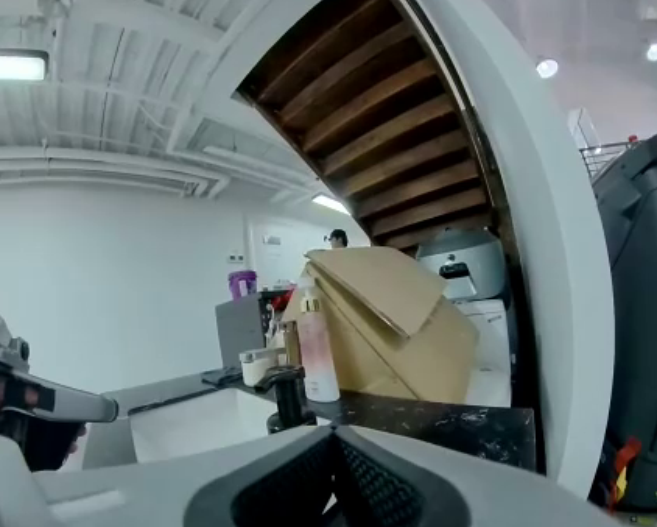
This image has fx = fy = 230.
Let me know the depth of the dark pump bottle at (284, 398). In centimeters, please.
It's roughly 18 centimeters from the lens.
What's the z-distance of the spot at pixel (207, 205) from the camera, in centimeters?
That's 273 centimeters.
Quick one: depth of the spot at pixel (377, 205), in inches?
Somewhere near 89 inches.
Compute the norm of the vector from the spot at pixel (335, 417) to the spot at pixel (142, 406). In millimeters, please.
512 millimeters or so.
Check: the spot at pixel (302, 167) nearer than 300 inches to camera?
Yes
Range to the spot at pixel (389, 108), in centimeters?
Close to 159 centimeters.
